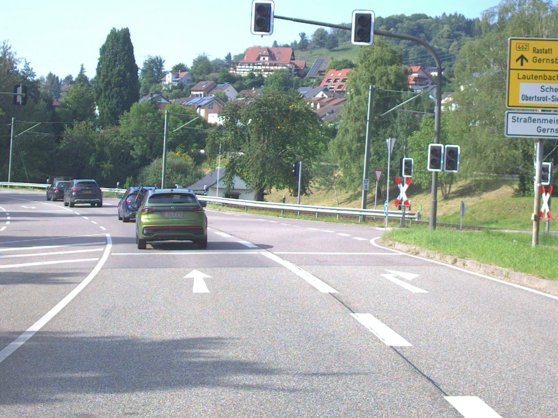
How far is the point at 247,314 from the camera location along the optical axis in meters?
14.7

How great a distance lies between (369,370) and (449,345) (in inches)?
81.8

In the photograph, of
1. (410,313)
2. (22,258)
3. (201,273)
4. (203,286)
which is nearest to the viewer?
(410,313)

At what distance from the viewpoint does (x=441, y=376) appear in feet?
33.0

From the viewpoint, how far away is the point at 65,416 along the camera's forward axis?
8049mm

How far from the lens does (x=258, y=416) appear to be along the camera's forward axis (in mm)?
8126

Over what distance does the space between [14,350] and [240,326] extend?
282 centimetres

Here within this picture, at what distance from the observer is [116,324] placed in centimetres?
1359

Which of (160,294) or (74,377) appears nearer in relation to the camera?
(74,377)

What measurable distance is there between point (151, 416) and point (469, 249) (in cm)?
1825

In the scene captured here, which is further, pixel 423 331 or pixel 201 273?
pixel 201 273

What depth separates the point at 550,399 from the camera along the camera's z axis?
29.7 ft

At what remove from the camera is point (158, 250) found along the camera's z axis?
2846cm

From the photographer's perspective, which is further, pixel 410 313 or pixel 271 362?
pixel 410 313

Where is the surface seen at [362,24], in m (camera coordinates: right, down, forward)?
(2.40, -5.26, 35.25)

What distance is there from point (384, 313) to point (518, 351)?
11.4 feet

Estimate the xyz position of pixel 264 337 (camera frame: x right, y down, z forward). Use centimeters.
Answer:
(-14, 128, 1235)

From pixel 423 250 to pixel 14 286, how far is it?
12.8m

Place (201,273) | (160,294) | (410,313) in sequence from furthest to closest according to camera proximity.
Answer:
(201,273) → (160,294) → (410,313)

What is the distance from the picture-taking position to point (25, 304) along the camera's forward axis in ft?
51.4

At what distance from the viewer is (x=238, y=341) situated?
12.0 metres

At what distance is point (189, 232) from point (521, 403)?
67.5ft

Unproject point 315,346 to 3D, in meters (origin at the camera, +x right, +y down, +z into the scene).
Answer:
(0.35, 1.30, 11.69)
